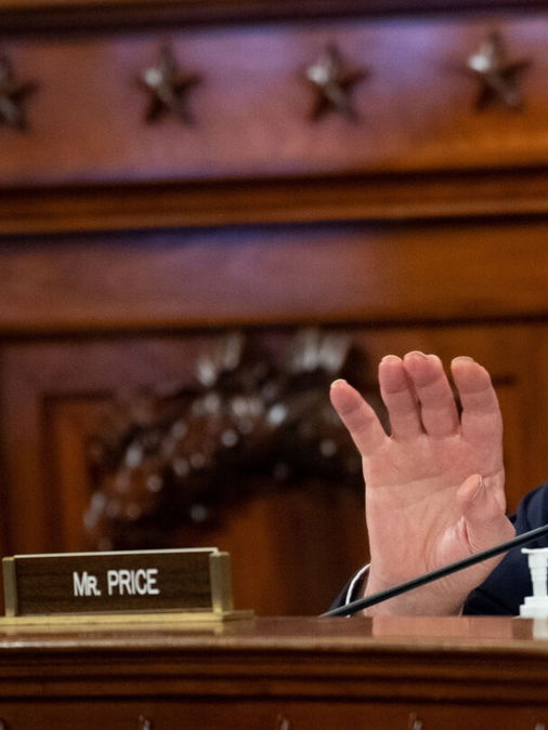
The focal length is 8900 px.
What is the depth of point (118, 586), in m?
5.493
